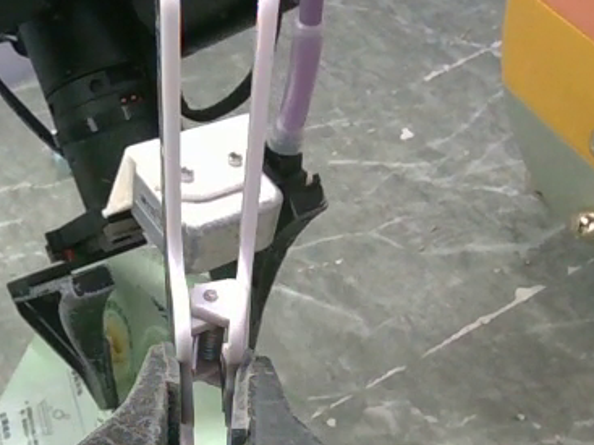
Straight-line distance, pixel column 301, row 434 to pixel column 348, row 151 in meters?
0.520 metres

what depth is pixel column 301, row 434 at
Measure in meters.
0.098 metres

Along the viewing direction, how far away is pixel column 38, row 170 in meters?
0.671 metres

Find the distance between pixel column 551, row 432 and pixel column 38, row 170. Measure in meters.
0.504 metres

From pixel column 308, row 141, how far is pixel column 280, row 296 in meters?
0.159 metres

does the camera sit more than 0.2 metres from pixel column 280, row 296
True or false?
true

Which one is deeper in the image, pixel column 348, row 151 or pixel column 551, row 432?
pixel column 348, row 151

